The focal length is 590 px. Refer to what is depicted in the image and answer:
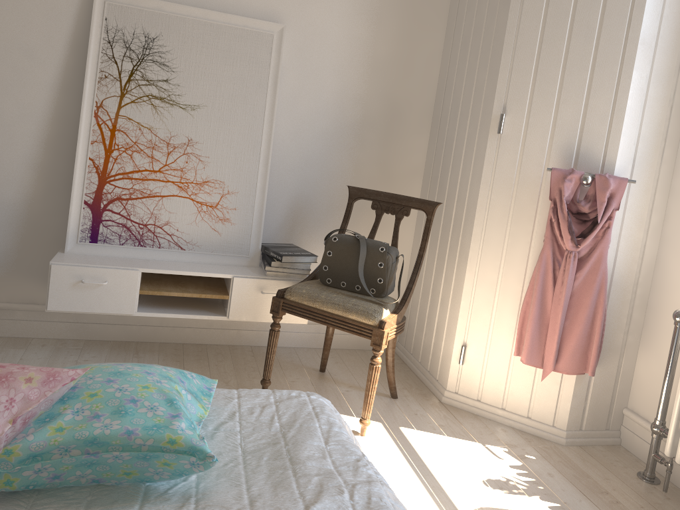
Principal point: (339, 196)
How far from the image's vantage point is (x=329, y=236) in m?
2.52

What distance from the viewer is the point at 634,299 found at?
7.92 feet

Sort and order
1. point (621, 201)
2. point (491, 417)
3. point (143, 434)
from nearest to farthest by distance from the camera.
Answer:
1. point (143, 434)
2. point (621, 201)
3. point (491, 417)

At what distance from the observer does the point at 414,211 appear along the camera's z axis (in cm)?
315

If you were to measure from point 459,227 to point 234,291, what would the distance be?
3.48 ft

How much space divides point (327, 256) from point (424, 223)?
0.80 meters

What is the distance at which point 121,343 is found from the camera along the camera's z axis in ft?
9.13

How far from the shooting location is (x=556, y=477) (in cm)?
214

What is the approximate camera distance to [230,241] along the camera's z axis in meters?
2.76

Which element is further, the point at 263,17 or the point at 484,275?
the point at 263,17

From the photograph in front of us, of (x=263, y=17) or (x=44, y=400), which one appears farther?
(x=263, y=17)

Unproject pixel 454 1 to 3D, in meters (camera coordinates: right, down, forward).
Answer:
(0.59, -1.00, 3.00)

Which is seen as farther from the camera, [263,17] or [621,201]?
[263,17]

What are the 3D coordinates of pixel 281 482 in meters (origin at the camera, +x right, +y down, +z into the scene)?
(-0.10, 0.47, 0.97)

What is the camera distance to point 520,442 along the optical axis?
236cm

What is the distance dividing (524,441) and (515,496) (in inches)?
16.8

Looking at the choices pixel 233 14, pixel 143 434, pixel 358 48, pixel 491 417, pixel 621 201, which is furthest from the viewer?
pixel 358 48

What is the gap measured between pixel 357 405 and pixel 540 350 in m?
0.79

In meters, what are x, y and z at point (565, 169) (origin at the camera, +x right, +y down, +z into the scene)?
(0.90, -0.11, 2.33)

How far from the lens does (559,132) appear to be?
239 centimetres

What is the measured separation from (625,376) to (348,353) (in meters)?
1.31

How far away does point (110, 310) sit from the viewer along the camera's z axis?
247 cm

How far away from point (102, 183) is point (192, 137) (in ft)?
1.46
